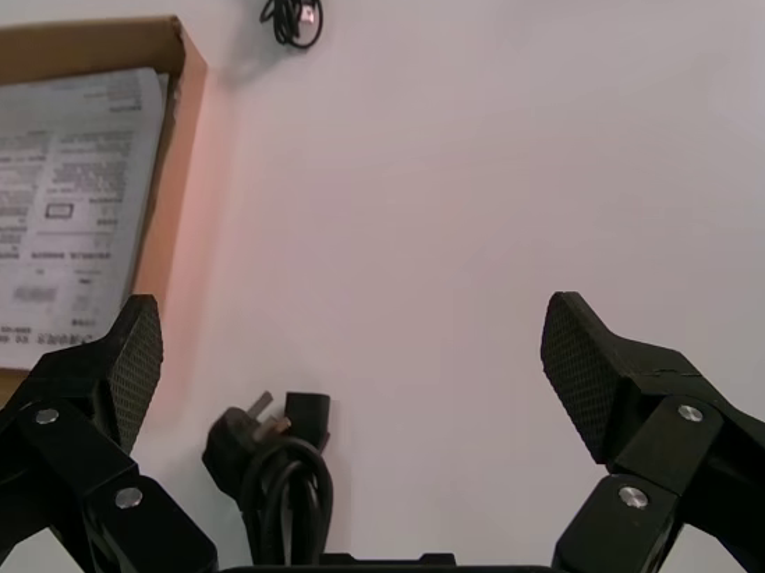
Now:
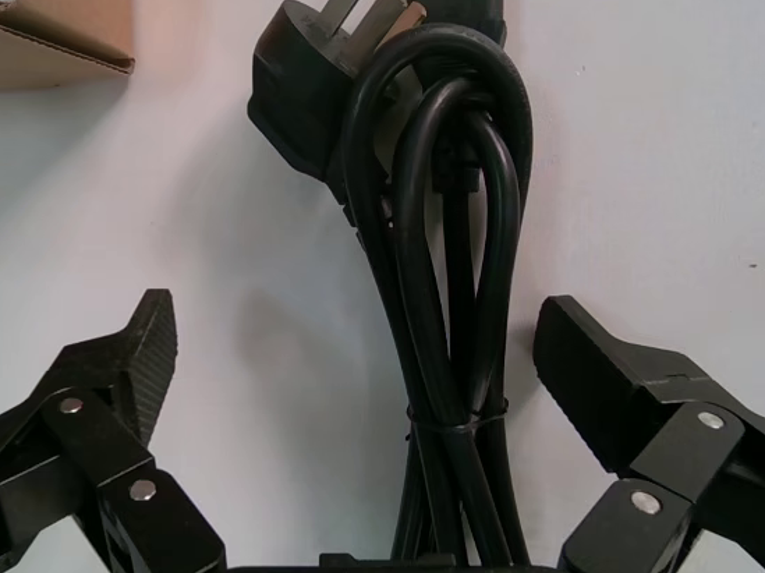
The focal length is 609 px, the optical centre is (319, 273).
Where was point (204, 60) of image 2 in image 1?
[182, 416]
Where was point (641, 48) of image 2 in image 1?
[395, 444]
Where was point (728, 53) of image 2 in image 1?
[432, 452]
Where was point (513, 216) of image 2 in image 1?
[318, 527]
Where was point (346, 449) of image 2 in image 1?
out of view
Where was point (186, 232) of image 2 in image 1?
hidden
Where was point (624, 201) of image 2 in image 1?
[386, 521]
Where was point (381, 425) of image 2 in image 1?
out of view
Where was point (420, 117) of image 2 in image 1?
[277, 476]
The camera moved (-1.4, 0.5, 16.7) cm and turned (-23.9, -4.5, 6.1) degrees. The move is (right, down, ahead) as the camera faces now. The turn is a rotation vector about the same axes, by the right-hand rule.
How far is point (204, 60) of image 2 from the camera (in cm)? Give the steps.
Same point in image 1: (182, 416)
Lens distortion: small
With the camera's turn undone = (182, 416) rotated by (23.9, 4.5, -6.1) degrees = (236, 169)
Disparity in y = 169 − 60 = 109 px
Pixels from centre = 169 − 273 = -104 px
Depth = (focal length × move down − pixels from centre × move ahead) / disparity = (609 × 0.5 − (-104) × 16.7) / 109 = (304.5 − (-1736.8)) / 109 = 2041.3 / 109 = 18.7 cm
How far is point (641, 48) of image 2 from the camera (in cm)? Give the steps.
Same point in image 1: (395, 444)
Lens distortion: small
With the camera's turn undone = (395, 444) rotated by (23.9, 4.5, -6.1) degrees = (446, 174)
Disparity in x = 446 − 641 = -195 px
Pixels from centre = 446 − 319 = 127 px
Depth = (focal length × move right − pixels from centre × move ahead) / disparity = (609 × (-1.4) − 127 × 16.7) / (-195) = (-852.6 − 2120.9) / (-195) = -2973.5 / (-195) = 15.2 cm
